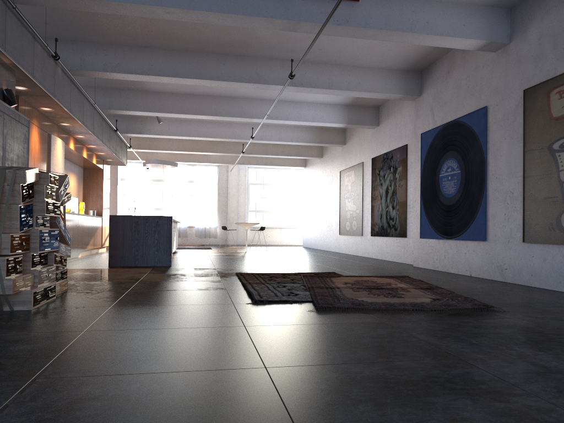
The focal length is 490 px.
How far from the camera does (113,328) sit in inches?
136

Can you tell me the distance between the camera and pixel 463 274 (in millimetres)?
8224

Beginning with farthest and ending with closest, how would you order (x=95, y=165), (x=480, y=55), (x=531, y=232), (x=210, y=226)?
(x=210, y=226) → (x=95, y=165) → (x=480, y=55) → (x=531, y=232)

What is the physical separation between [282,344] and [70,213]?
9.09m

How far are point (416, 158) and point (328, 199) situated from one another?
7595 mm

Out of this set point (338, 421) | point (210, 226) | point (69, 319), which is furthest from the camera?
point (210, 226)

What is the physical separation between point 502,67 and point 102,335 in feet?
21.7

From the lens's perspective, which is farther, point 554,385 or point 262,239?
point 262,239

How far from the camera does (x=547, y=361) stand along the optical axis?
2.72 meters

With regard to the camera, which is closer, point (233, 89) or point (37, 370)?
point (37, 370)

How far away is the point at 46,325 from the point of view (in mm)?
3532

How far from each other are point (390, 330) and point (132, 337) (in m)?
1.78

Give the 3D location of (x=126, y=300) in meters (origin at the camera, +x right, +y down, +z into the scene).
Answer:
(-1.74, 0.77, 4.82)

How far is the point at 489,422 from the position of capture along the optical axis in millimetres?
1829

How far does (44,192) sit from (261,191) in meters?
19.2

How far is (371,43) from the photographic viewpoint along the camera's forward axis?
8434 mm

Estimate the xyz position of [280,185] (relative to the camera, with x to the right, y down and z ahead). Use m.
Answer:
(-1.12, -1.79, 24.05)

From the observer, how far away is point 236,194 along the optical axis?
76.0 feet

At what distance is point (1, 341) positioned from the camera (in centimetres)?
302

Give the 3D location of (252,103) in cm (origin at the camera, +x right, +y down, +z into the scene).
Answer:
(-125, -293, 1207)

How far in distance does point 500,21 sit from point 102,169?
37.5 ft

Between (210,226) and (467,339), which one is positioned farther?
(210,226)

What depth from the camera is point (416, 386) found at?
2.24m
